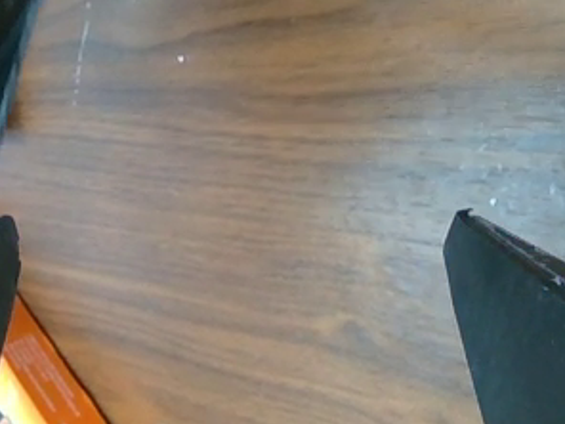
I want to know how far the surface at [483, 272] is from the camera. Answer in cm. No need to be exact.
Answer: 13 centimeters
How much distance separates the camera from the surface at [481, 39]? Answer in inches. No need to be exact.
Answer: 7 inches
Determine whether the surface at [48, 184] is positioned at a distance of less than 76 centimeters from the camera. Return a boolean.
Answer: True
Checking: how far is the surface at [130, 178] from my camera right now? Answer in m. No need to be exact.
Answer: 0.28 meters
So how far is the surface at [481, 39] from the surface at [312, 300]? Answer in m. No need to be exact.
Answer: 0.10 meters
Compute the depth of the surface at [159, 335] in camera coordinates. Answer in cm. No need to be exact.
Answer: 30 centimeters
